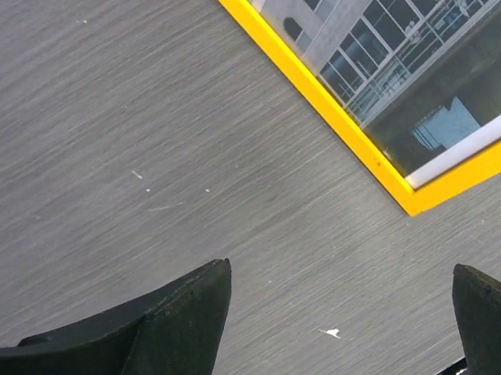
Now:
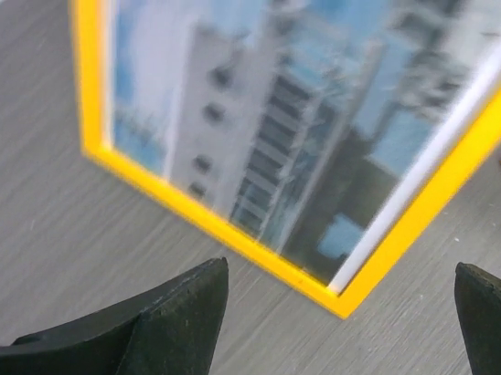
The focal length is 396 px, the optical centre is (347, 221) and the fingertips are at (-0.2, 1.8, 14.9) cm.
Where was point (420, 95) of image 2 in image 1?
out of view
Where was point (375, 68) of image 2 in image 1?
out of view
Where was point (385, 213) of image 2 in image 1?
out of view
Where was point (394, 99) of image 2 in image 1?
out of view
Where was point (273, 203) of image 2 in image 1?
[381, 65]
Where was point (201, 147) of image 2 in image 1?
out of view
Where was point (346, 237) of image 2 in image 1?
[454, 128]
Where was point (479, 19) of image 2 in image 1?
out of view
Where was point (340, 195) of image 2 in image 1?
[471, 75]
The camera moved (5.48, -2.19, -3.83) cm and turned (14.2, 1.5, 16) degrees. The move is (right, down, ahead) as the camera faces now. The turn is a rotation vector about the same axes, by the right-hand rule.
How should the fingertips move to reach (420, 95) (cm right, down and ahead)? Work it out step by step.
Same point in image 1: out of view, so can't triangulate
Depth: about 24.6 cm
Right of the camera = (x - centre x) * depth / focal length = (420 - 347) * 24.6 / 396 = 4.5 cm
Down from the camera = (y - centre y) * depth / focal length = (95 - 221) * 24.6 / 396 = -7.8 cm
From the fingertips = (right, down, depth) - fingertips = (4.5, -7.8, 24.6) - (-0.2, 1.8, 14.9) = (4.7, -9.6, 9.7) cm
Would the fingertips close on that exact spot? no
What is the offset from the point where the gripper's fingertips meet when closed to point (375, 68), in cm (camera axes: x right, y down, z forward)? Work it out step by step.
Same point in image 1: out of view, so can't triangulate
Depth: about 24.6 cm
Right of the camera = (x - centre x) * depth / focal length = (375 - 347) * 24.6 / 396 = 1.7 cm
Down from the camera = (y - centre y) * depth / focal length = (68 - 221) * 24.6 / 396 = -9.5 cm
From the fingertips = (right, down, depth) - fingertips = (1.7, -9.5, 24.6) - (-0.2, 1.8, 14.9) = (1.9, -11.3, 9.7) cm
Would the fingertips close on that exact spot? no
